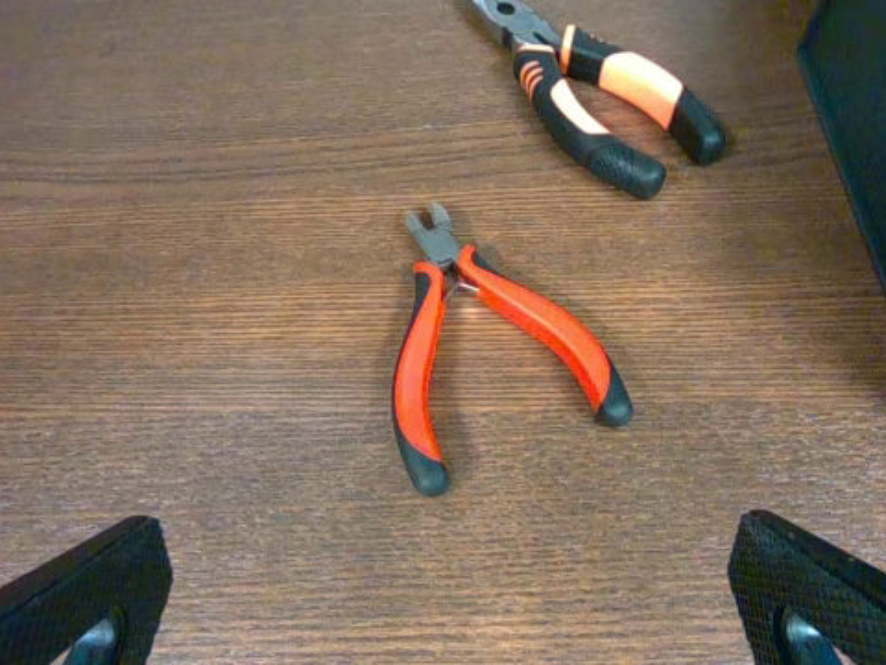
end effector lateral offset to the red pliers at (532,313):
2.7 centimeters to the right
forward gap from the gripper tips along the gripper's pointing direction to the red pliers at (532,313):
11.4 centimeters
